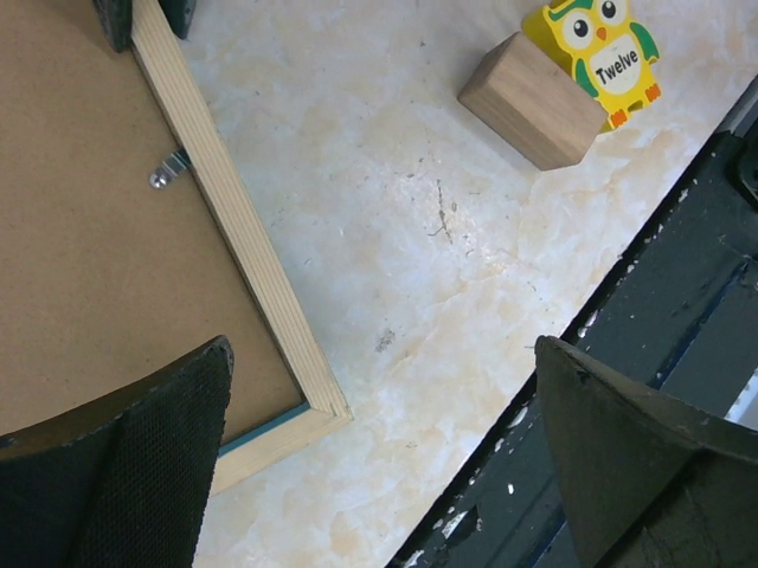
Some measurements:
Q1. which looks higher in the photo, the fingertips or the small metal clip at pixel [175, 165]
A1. the small metal clip at pixel [175, 165]

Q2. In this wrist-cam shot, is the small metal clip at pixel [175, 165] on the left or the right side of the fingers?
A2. left

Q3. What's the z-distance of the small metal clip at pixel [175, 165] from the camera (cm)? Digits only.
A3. 21.1

